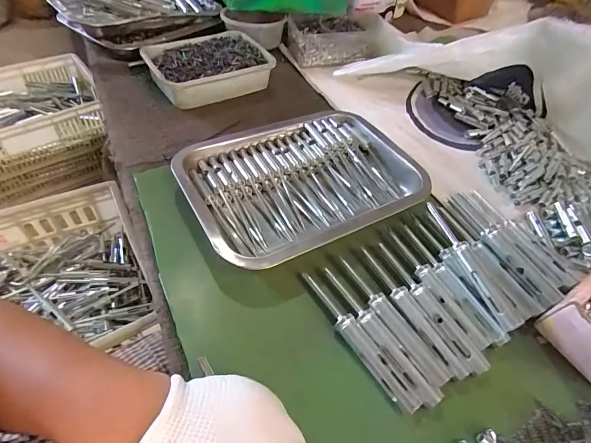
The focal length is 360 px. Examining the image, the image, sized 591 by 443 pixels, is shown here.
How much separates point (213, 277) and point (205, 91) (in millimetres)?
295

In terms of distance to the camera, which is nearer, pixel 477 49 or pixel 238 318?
pixel 238 318

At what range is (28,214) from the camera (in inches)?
27.93

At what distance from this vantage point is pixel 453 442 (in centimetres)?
27.5

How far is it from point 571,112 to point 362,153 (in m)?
0.323

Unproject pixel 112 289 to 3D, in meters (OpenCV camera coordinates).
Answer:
(-0.358, 0.134, 0.708)

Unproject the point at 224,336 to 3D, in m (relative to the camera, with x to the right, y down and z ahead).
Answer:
(-0.065, 0.106, 0.332)

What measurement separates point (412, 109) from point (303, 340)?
0.414m

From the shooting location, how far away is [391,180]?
437mm

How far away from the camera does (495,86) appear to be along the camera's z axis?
58.9cm

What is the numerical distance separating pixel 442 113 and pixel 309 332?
1.379 ft

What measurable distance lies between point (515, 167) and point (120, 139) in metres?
0.521

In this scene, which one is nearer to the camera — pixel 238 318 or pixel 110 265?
pixel 238 318

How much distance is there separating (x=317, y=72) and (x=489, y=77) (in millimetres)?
278

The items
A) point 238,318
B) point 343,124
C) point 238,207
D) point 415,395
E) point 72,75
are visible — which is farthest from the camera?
point 72,75

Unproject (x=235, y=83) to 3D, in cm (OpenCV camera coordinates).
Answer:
(-8.8, -20.2, 53.3)

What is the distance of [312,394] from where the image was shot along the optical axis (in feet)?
0.995

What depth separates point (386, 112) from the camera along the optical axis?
1.794 feet

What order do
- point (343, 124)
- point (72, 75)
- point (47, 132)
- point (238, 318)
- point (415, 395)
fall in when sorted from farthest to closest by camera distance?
point (72, 75) > point (47, 132) > point (343, 124) > point (238, 318) > point (415, 395)

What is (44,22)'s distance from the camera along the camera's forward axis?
1.557 m

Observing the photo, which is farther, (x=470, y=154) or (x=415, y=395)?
(x=470, y=154)

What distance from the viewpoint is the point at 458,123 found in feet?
1.812

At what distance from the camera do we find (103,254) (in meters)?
0.769
